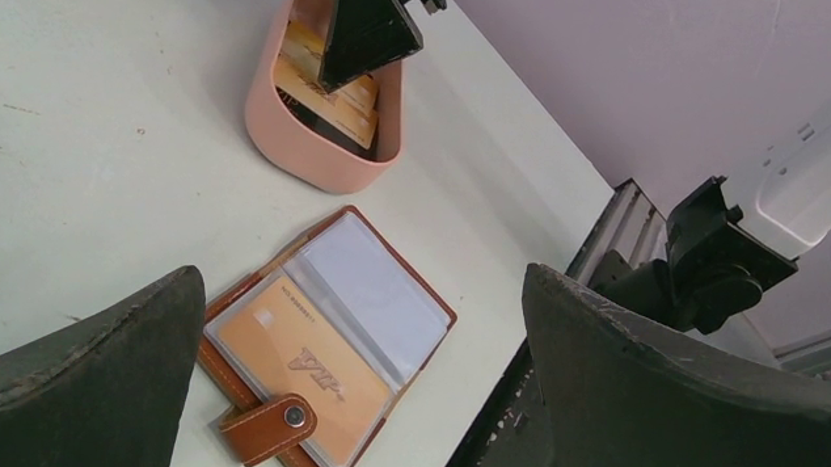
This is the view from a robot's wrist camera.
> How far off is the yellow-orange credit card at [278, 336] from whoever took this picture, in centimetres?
Its depth is about 27.8 cm.
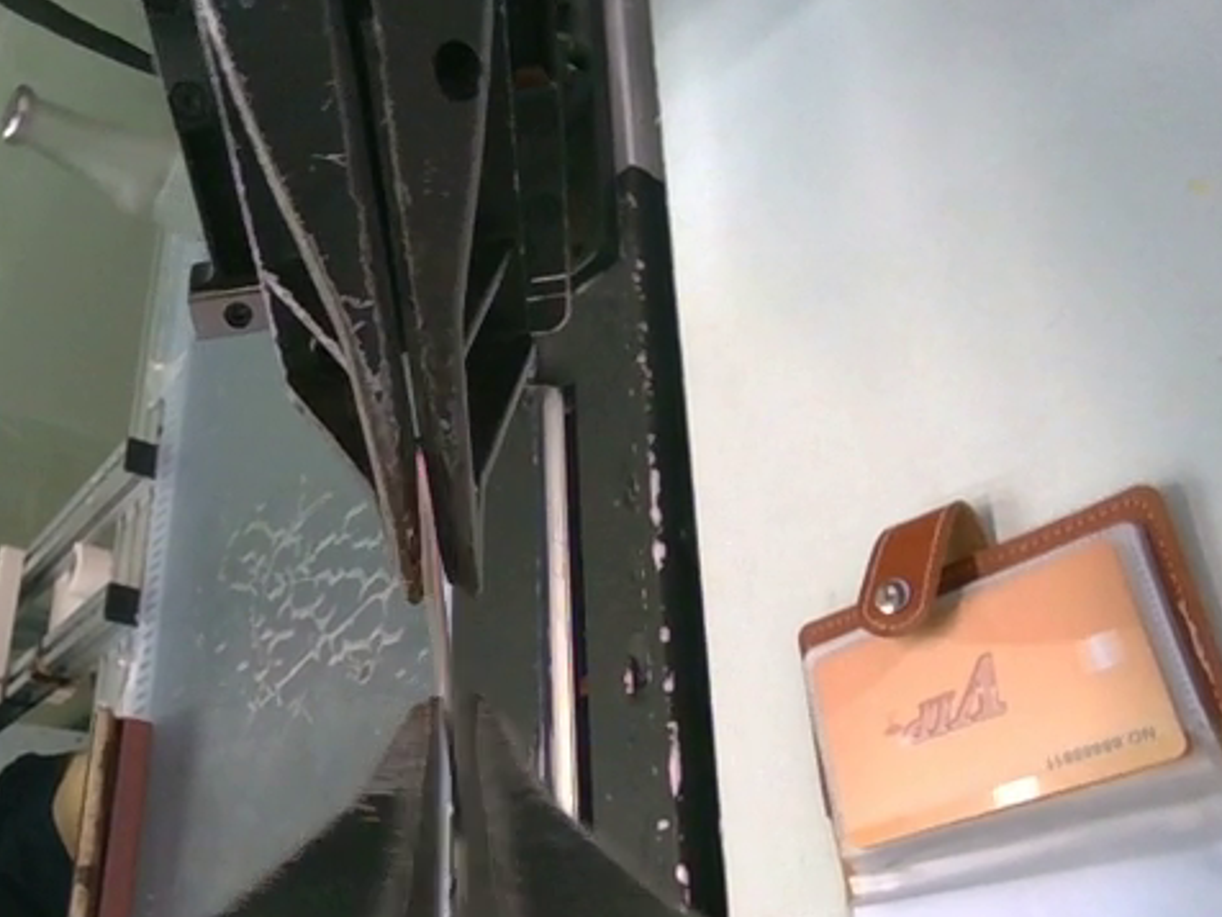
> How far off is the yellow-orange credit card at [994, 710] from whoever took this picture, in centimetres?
Its depth is about 27.0 cm.
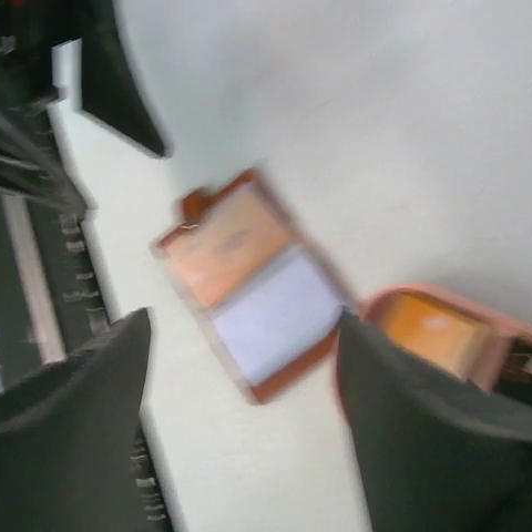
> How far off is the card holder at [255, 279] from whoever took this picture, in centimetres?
Its depth is about 36.9 cm.
